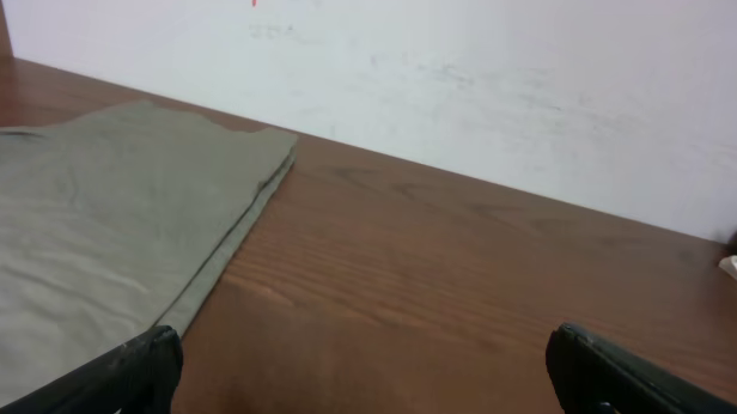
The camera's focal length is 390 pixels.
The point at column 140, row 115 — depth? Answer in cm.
51.0
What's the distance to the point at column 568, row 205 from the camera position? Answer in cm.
64.0
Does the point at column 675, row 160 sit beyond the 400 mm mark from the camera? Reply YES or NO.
YES
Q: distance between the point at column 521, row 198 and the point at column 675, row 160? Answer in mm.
246
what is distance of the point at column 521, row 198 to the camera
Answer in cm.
61.3
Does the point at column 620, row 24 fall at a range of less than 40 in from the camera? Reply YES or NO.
YES
